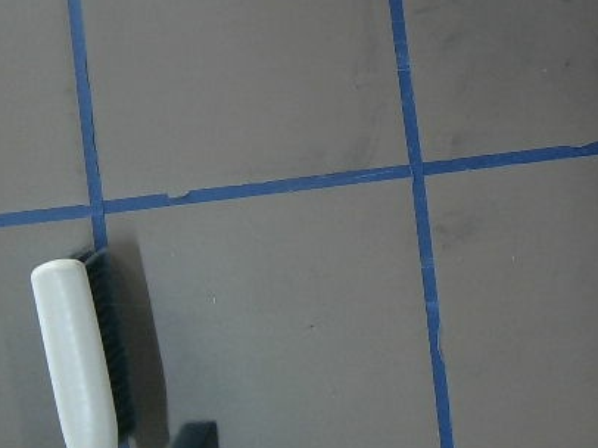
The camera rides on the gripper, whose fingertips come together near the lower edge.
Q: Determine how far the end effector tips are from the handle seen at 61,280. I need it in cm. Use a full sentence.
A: Distance from the claw tips to the handle seen at 61,280 is estimated at 37.9 cm.
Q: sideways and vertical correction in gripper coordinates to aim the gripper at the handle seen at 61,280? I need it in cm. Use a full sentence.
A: The in-plane displacement from the gripper axis to the handle seen at 61,280 amounts to 22.6 cm left and 3.5 cm down.
